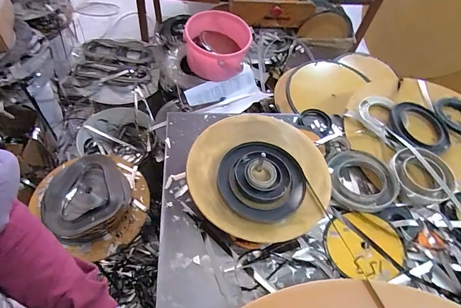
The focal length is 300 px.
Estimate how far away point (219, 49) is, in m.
0.958
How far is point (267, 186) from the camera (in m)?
0.603
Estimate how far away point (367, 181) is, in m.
0.641
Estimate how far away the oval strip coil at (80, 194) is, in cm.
88.7
